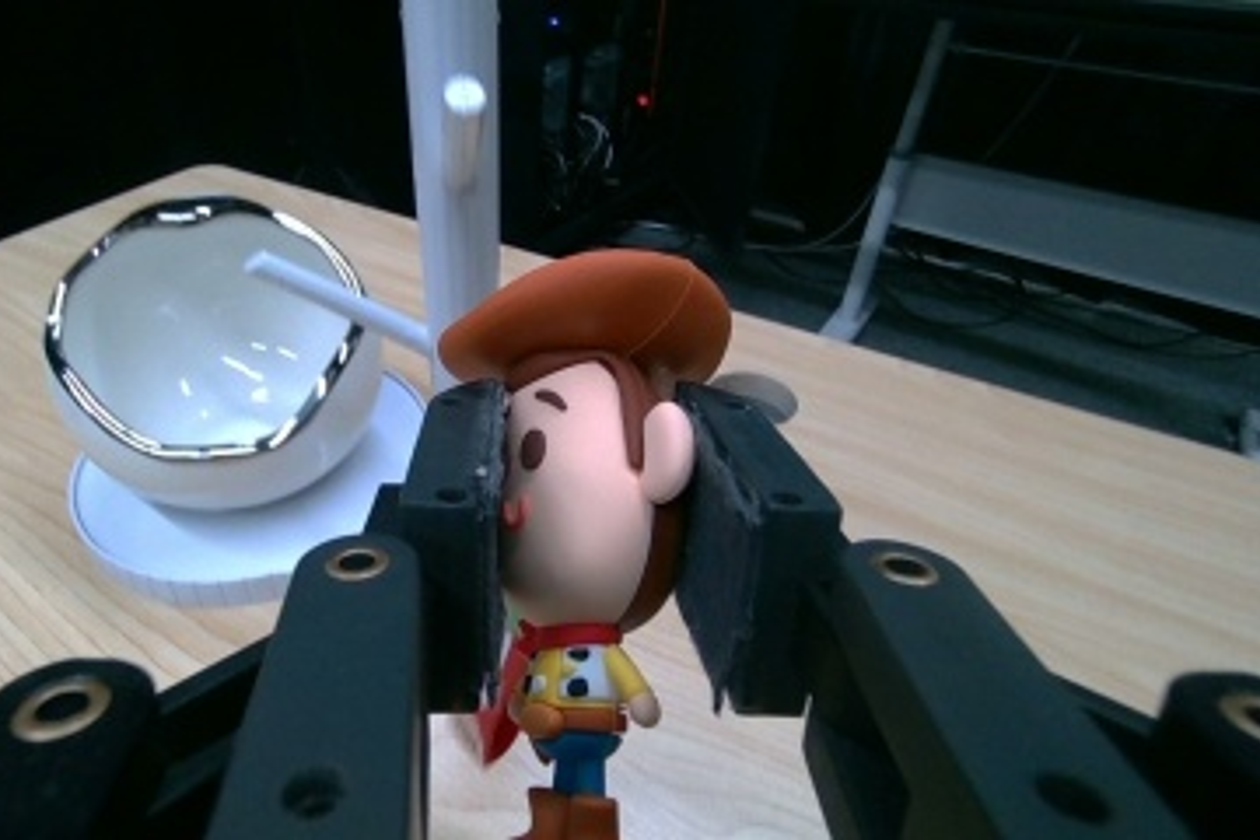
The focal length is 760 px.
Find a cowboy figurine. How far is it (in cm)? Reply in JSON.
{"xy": [603, 327], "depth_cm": 10.0}
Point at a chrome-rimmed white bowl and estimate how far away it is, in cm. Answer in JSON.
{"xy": [211, 376], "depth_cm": 36.1}
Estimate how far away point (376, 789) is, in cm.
4.9
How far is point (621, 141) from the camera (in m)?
1.962
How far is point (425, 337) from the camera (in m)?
0.199
